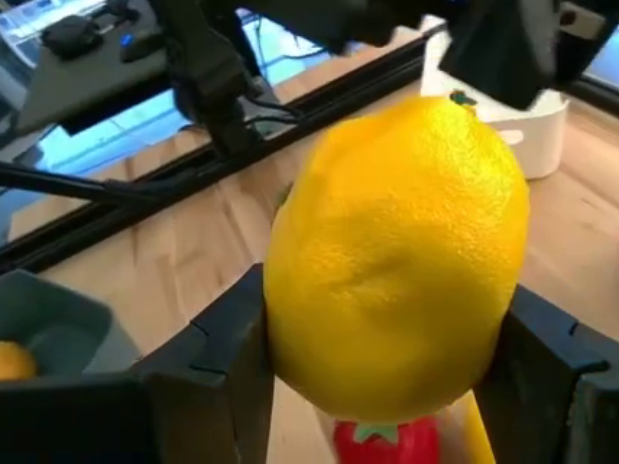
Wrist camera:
(1) For the yellow fruit located at x=396, y=252, is its width over 0.02 meters? True or false?
Solution: True
(2) For this image, determine the depth of the red fruit located at x=378, y=444.
Solution: About 0.267 meters
(3) I'd like to know the distance between the red fruit located at x=378, y=444 and the yellow fruit located at x=396, y=252.
Solution: About 0.234 meters
